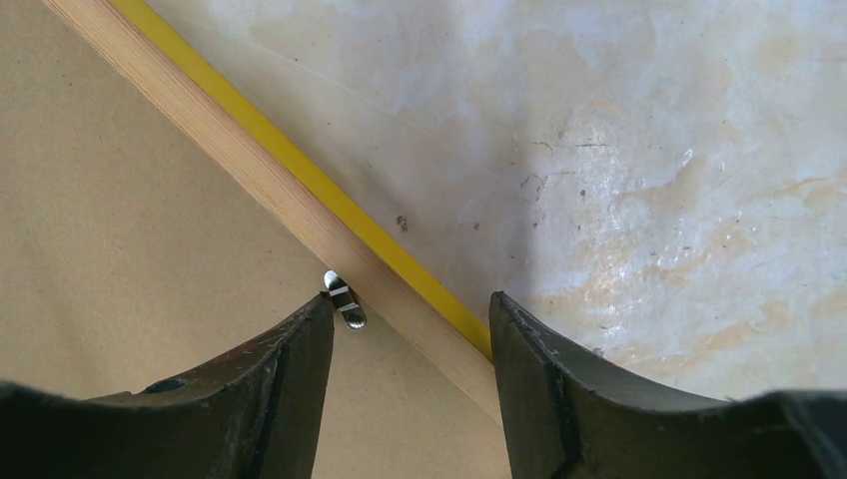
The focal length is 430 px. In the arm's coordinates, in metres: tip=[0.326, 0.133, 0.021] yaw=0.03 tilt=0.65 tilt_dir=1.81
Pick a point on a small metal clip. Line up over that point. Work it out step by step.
Small metal clip: pixel (343, 296)
Where the gripper would land: (412, 301)
Gap right in the picture ≈ -0.024 m
Gap up in the picture ≈ 0.001 m
Picture right, in the arm's axes = (cos(yaw), sin(yaw)) = (cos(0.03), sin(0.03)) = (1.000, 0.030)
Picture up, in the arm's axes = (-sin(yaw), cos(yaw)) = (-0.030, 1.000)
Move = gap right * picture right + gap up * picture up = -0.024 * (1.000, 0.030) + 0.001 * (-0.030, 1.000) = (-0.024, 0.000) m
Target = tip + move = (0.326, 0.133) + (-0.024, 0.000) = (0.302, 0.133) m
Distance to move = sqrt((-0.024)^2 + 0.000^2) = 0.024 m
Lined up to begin with (within 0.02 m)? 0.024 >= 0.02, so no
